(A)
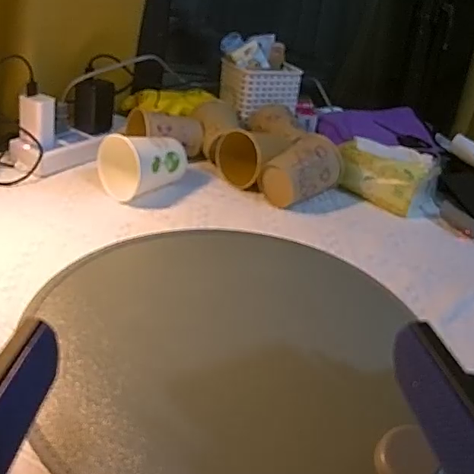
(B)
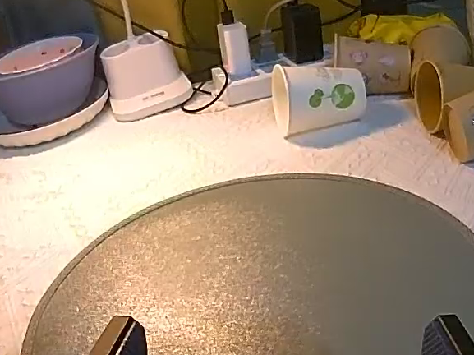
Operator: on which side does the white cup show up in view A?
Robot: left
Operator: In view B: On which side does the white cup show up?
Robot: right
